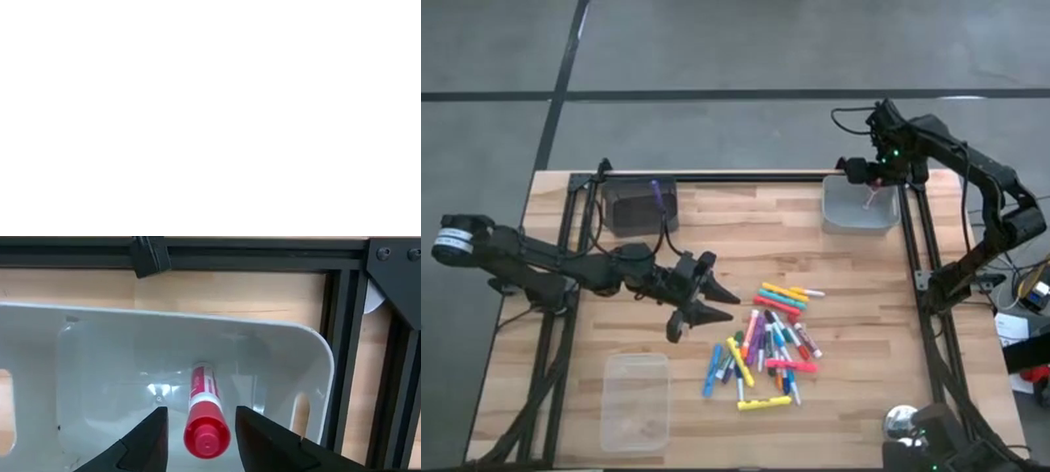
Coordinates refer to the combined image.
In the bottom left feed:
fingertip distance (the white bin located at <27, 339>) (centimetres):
14
